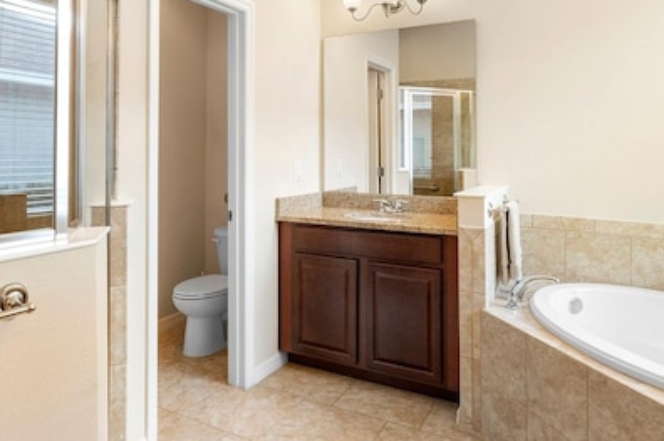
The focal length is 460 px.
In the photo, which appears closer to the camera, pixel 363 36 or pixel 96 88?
pixel 96 88

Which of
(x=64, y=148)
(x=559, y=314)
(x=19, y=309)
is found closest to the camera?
(x=19, y=309)

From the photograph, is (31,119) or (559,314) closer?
(31,119)

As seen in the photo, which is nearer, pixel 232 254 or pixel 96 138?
pixel 96 138

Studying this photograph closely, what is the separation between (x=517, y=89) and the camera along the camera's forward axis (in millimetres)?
2580

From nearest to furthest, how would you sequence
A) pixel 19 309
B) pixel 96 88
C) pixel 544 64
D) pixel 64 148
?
pixel 19 309 → pixel 64 148 → pixel 96 88 → pixel 544 64

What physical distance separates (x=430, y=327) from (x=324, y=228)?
0.76m

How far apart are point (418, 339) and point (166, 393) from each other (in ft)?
4.39

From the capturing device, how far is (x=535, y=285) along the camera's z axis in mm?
2473

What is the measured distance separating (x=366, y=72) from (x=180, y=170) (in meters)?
1.60

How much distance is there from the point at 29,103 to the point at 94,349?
0.87 meters

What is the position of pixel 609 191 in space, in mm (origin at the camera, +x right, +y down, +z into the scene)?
(1416, -160, 2438)

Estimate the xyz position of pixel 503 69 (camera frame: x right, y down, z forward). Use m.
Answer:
(0.98, -0.87, 2.60)

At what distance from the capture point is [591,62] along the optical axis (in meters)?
2.40

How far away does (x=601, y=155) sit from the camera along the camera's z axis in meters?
2.44

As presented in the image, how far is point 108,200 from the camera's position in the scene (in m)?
1.66

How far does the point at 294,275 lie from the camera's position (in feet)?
9.04

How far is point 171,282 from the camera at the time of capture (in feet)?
11.3

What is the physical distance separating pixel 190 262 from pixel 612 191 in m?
2.84

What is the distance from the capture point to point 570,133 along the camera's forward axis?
2486 millimetres

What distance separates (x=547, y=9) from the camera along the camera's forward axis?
2.45m

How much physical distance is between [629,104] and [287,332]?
2.21m

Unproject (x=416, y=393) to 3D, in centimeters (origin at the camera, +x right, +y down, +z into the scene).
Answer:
(44, 89, 258)
